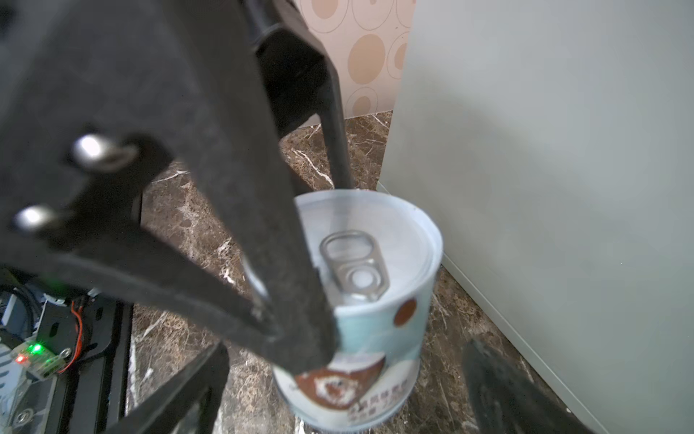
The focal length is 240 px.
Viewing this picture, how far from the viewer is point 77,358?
0.251 m

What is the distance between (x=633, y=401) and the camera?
0.208m

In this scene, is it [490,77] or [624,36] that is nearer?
[624,36]

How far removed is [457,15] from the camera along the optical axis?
22.9 centimetres

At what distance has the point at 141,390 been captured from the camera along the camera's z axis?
9.70 inches

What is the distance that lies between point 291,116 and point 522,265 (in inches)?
10.55

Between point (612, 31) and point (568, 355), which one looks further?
point (568, 355)

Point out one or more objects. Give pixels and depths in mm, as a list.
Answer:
- brown coconut label (375, 330): 65 mm

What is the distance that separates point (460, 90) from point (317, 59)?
0.203m

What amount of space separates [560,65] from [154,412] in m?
0.280

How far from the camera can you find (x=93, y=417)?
0.231 metres

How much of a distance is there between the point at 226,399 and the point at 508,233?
33.2 centimetres

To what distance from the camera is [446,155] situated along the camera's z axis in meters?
0.292

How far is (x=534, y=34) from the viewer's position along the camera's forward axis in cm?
18.5

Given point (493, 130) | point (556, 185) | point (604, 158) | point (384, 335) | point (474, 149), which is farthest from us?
point (474, 149)

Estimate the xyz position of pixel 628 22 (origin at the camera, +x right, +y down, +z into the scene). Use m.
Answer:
(0.169, -0.108, 0.146)

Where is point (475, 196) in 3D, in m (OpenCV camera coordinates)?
(0.146, -0.018, 0.277)

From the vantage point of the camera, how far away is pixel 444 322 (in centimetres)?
31.1
